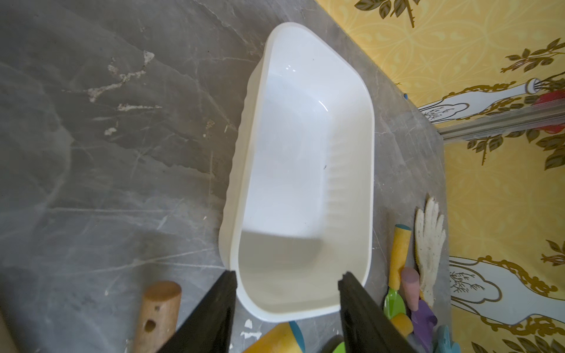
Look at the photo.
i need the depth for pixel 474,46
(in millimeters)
Roughly 385 millimeters from the viewpoint.
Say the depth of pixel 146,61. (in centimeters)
The depth is 16.8 centimeters.
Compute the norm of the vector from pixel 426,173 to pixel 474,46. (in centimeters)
It's about 26.8 centimeters.
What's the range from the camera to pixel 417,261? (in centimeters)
Depth: 41.5 centimeters.
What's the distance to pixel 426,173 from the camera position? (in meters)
It's about 0.513 meters away.
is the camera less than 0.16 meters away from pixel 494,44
nope
